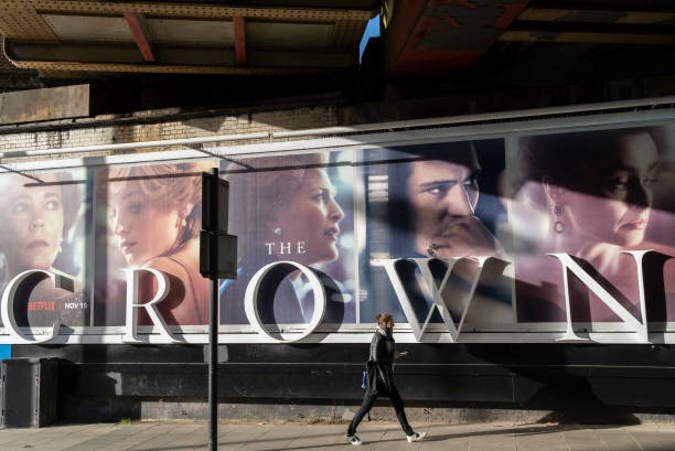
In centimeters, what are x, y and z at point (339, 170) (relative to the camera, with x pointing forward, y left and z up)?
(959, -3, 85)

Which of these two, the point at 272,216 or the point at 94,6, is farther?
the point at 272,216

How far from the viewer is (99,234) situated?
34.1ft

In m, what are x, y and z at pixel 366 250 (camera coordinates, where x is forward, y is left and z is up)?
(9.34, -0.44, -0.38)

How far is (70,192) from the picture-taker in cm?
1062

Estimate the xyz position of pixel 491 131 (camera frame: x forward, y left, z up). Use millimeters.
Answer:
(9000, -2217, 1351)

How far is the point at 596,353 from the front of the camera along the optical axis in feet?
27.5

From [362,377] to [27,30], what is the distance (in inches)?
282

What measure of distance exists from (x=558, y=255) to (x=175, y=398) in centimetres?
625

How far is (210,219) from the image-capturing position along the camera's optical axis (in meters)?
6.35

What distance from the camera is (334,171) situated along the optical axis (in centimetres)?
961

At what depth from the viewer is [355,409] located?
9312 millimetres

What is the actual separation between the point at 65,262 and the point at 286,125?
436cm

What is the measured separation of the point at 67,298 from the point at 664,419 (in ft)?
30.1

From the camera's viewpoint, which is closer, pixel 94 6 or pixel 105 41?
pixel 94 6

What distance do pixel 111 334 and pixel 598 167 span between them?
7.87 meters

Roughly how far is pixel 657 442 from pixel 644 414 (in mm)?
915

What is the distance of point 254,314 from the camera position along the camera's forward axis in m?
9.48

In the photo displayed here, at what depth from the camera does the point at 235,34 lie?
364 inches

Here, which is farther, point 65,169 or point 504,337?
point 65,169

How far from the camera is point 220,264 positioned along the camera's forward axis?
20.9 ft
